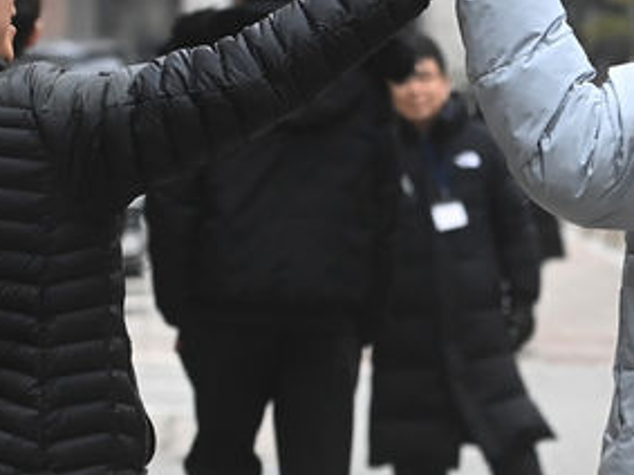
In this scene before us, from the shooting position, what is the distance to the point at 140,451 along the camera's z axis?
3467 mm

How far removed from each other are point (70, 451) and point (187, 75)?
478 millimetres

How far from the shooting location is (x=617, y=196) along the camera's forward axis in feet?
10.5

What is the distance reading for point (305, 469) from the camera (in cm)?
606

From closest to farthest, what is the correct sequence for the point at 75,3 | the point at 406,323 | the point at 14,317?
the point at 14,317, the point at 406,323, the point at 75,3

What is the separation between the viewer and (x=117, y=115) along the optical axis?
10.9 feet

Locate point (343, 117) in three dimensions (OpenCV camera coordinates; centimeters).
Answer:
(6, -26, 607)

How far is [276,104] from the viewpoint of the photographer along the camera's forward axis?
11.0 ft

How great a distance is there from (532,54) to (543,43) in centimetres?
2

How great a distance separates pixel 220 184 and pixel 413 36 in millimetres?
2116

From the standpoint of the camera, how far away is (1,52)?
11.6 feet

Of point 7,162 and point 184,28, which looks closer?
point 7,162

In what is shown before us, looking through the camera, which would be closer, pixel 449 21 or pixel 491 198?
pixel 491 198

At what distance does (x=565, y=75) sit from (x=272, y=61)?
0.37 meters

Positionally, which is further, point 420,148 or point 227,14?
point 420,148

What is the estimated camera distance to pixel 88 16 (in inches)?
2687

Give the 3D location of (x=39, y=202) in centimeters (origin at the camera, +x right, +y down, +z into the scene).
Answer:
(-34, -4, 334)

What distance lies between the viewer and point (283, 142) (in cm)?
597

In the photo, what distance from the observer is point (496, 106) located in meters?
3.25

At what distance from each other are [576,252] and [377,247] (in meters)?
17.3

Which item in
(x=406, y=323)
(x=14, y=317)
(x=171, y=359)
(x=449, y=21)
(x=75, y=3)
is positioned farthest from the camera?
(x=75, y=3)

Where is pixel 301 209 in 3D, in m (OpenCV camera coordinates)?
(-0.03, -0.06, 5.96)

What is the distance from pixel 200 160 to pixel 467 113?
475cm
